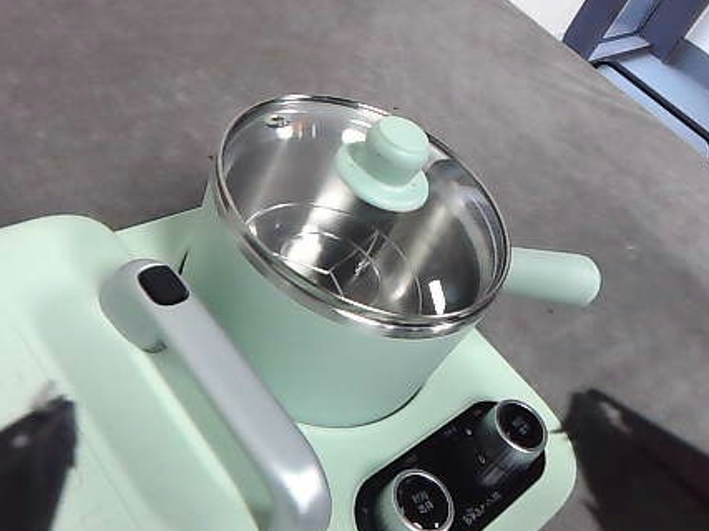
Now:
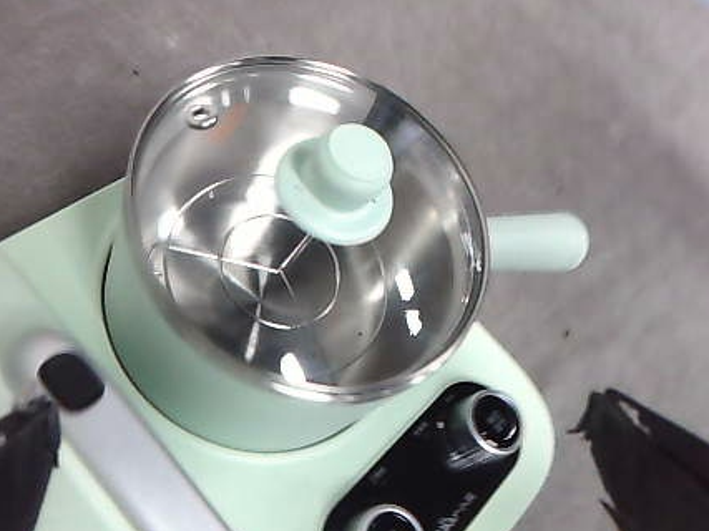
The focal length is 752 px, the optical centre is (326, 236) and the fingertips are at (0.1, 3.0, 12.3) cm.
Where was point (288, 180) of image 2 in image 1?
[345, 161]
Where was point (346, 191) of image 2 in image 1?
[391, 163]
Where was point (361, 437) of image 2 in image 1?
[397, 426]
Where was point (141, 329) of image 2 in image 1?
[218, 278]
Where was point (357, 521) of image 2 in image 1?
[389, 484]
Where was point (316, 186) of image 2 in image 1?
[367, 162]
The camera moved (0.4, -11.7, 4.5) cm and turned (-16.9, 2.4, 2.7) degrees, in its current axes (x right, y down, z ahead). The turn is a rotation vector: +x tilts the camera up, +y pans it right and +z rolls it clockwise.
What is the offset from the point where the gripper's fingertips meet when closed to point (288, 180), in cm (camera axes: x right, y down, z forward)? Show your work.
In image 1: (345, 161)
Lens distortion: small
Without the rotation = (345, 161) rotated by (16.9, -2.4, -2.7) degrees = (304, -77)
Parallax in y = -77 - 180 = -257 px
Pixels from centre = -77 - 236 = -313 px
Depth = (focal length * move down - pixels from centre * move ahead) / parallax = (752 * (-11.7) - (-313) * 4.5) / (-257) = (-8798.4 - (-1408.5)) / (-257) = -7389.9 / (-257) = 28.8 cm
Right of the camera = (x - centre x) * depth / focal length = (288 - 326) * 28.8 / 752 = -1.5 cm
Down from the camera = (y - centre y) * depth / focal length = (180 - 236) * 28.8 / 752 = -2.1 cm
From the fingertips = (right, down, depth) - fingertips = (-1.5, -2.1, 28.8) - (0.1, 3.0, 12.3) = (-1.6, -5.1, 16.5) cm
If I closed now, would that point be between the fingertips? no
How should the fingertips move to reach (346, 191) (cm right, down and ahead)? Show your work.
In image 1: (391, 163)
Lens distortion: small
Without the rotation = (391, 163) rotated by (16.9, -2.4, -2.7) degrees = (354, -77)
Parallax in y = -77 - 191 = -268 px
Pixels from centre = -77 - 236 = -313 px
Depth = (focal length * move down - pixels from centre * move ahead) / parallax = (752 * (-11.7) - (-313) * 4.5) / (-268) = (-8798.4 - (-1408.5)) / (-268) = -7389.9 / (-268) = 27.6 cm
Right of the camera = (x - centre x) * depth / focal length = (346 - 326) * 27.6 / 752 = 0.7 cm
Down from the camera = (y - centre y) * depth / focal length = (191 - 236) * 27.6 / 752 = -1.7 cm
From the fingertips = (right, down, depth) - fingertips = (0.7, -1.7, 27.6) - (0.1, 3.0, 12.3) = (0.6, -4.7, 15.3) cm
If I closed now, would that point be between the fingertips? no
